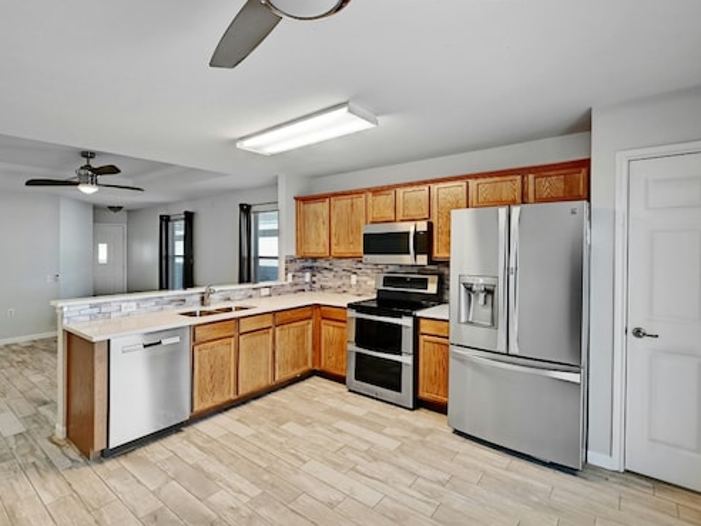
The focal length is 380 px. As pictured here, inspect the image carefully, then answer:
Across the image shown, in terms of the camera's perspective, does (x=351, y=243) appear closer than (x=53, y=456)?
No

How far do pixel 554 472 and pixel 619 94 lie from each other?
2.44 meters

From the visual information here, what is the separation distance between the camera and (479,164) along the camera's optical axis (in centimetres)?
383

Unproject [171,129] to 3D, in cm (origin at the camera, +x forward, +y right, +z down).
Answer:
(292, -145, -108)

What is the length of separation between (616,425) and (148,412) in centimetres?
325

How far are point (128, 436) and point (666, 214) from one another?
3.87 metres

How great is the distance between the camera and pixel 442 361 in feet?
11.1

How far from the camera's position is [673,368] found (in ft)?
8.13

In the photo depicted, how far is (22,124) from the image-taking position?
2.63 m

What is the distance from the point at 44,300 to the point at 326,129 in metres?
5.83

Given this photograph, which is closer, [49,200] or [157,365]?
[157,365]

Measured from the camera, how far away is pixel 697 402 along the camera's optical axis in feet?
7.92

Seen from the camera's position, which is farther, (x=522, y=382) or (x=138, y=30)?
(x=522, y=382)

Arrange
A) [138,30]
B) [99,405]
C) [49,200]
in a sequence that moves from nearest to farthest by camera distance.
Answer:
[138,30] < [99,405] < [49,200]

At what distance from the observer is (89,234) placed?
671cm

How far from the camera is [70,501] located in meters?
2.13

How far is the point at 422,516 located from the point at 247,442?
136cm

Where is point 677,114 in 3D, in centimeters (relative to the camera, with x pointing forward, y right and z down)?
(240, 198, -91)

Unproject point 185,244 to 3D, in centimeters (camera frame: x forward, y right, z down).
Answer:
(670, -302, -34)

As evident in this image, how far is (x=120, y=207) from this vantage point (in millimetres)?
7376

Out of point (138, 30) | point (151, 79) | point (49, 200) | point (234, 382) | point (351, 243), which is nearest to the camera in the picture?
point (138, 30)

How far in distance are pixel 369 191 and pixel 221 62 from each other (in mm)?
2904

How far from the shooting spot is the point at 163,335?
2832 mm
